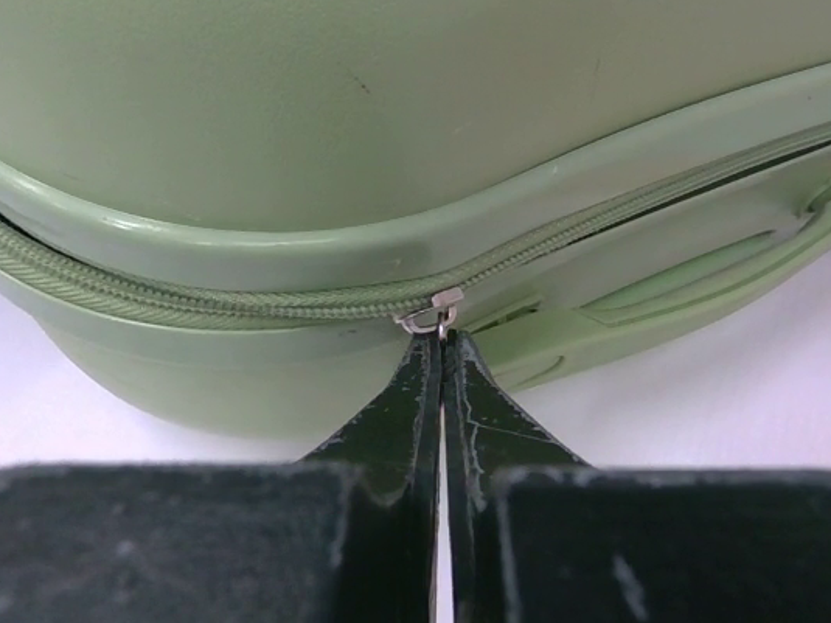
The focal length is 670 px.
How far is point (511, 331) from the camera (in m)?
0.189
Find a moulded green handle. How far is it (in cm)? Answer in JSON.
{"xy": [558, 342], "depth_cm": 19.2}
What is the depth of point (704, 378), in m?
0.279
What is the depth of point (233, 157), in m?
0.108
